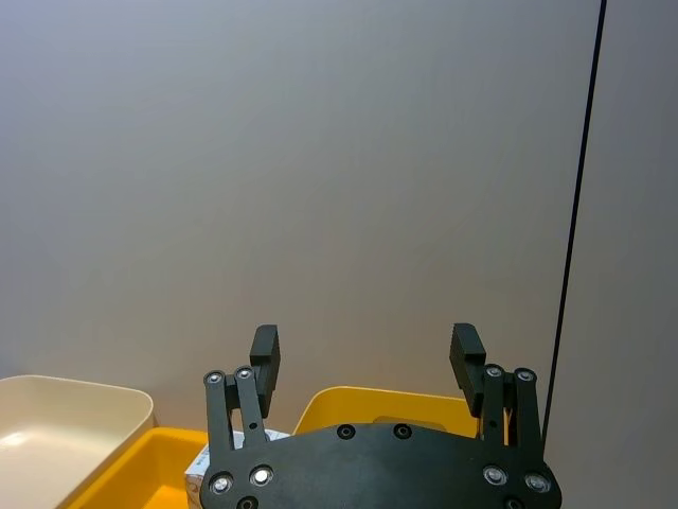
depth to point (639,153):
13.2 inches.
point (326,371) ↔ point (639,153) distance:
13.8 inches.
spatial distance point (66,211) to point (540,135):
19.5 inches.
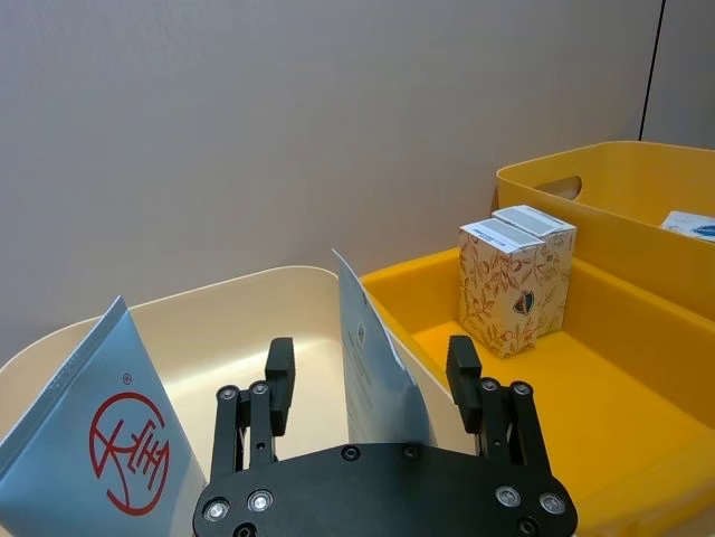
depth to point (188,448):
6.7 inches.
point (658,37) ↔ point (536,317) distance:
14.3 inches.
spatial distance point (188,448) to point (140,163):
9.0 inches.
